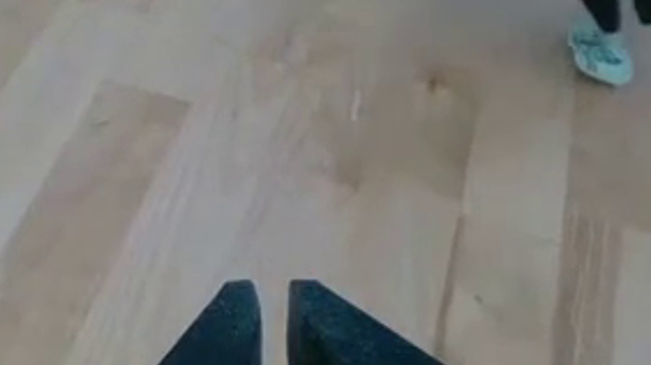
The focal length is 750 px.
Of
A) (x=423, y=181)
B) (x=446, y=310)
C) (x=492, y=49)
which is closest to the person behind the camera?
(x=446, y=310)

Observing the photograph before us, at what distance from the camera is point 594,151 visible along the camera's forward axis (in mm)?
396

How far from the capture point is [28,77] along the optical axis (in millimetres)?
364

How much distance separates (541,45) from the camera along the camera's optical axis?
0.44 m

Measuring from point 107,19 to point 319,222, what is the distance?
0.17 meters

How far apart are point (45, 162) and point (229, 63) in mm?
112

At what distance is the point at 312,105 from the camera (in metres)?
0.38

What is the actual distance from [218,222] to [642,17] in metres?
0.25

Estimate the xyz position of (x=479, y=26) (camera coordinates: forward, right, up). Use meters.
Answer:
(0.438, 0.084, 0.088)

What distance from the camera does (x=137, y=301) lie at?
30.3cm

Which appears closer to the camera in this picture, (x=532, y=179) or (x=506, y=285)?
(x=506, y=285)

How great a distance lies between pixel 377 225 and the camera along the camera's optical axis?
34.7 cm

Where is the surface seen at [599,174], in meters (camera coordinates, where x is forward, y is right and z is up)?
(0.387, 0.129, 0.004)

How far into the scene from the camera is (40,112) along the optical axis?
0.35m

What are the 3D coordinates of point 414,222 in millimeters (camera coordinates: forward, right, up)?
(351, 38, -18)

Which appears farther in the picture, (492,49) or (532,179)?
(492,49)

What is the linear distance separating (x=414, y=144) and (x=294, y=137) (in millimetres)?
59

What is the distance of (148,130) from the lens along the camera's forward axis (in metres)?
0.36

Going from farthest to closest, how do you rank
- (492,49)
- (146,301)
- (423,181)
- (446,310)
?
(492,49) > (423,181) > (446,310) > (146,301)

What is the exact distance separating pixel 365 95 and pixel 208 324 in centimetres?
31.2

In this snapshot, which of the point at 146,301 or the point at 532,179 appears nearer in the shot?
the point at 146,301

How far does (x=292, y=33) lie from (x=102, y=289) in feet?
0.60

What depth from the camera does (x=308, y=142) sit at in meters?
0.37
